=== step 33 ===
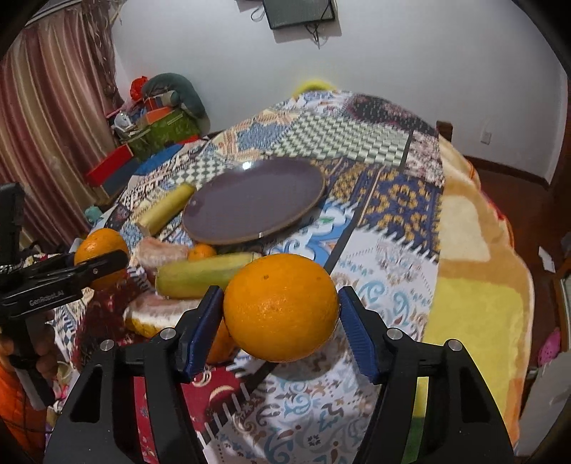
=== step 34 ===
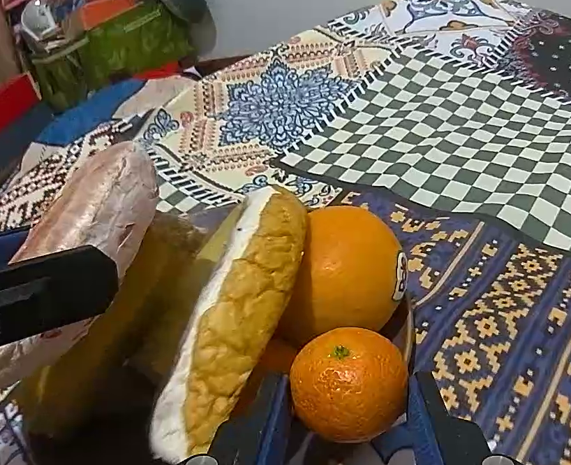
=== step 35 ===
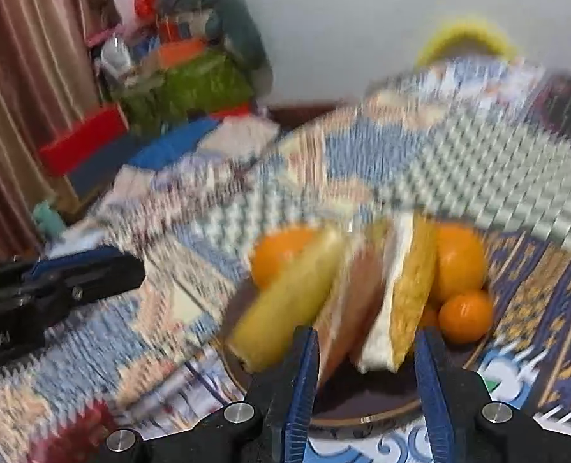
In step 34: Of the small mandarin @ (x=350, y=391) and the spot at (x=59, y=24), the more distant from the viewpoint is the spot at (x=59, y=24).
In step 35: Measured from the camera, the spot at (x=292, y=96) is 1765mm away.
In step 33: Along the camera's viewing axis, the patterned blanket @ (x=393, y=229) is 205mm out.
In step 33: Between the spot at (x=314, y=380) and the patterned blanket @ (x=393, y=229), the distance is 161mm.
